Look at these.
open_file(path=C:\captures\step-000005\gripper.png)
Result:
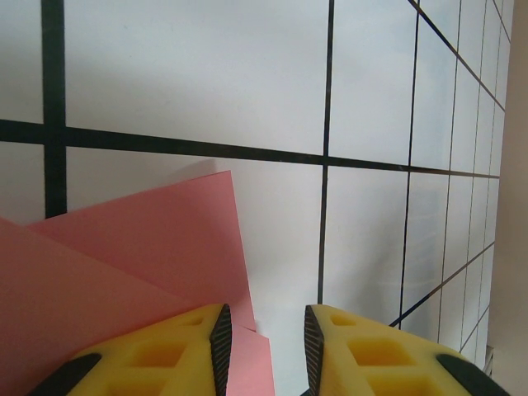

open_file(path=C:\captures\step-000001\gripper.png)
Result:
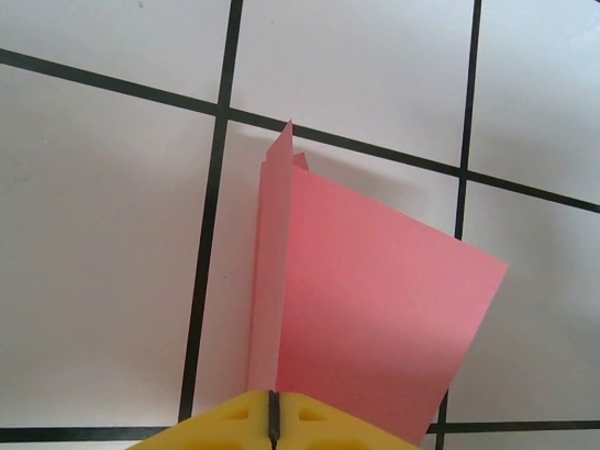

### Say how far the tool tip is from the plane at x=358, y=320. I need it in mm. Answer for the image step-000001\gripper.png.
Close to 49 mm.

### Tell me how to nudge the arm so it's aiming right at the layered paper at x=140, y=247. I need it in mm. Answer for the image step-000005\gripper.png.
31 mm to the left and 27 mm up should do it.

